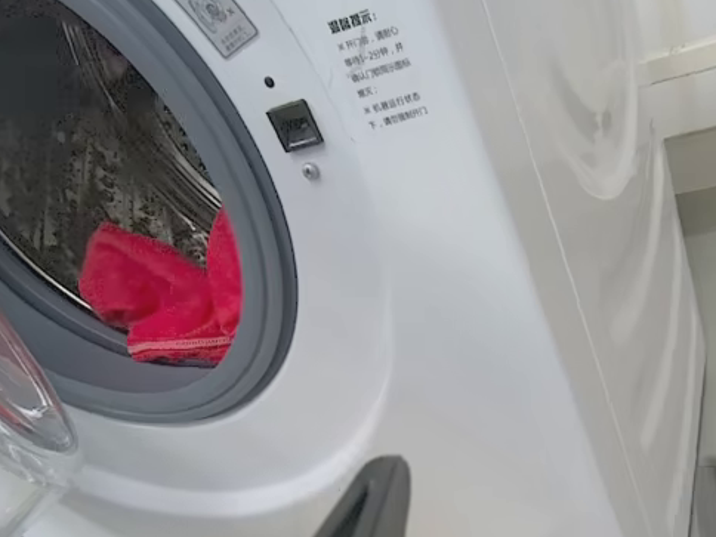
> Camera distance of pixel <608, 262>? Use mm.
About 497 millimeters
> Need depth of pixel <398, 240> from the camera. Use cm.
About 39 centimeters
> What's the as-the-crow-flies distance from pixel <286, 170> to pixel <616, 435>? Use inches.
About 10 inches
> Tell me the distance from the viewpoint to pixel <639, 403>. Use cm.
About 52 centimeters
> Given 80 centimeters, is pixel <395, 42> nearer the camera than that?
Yes
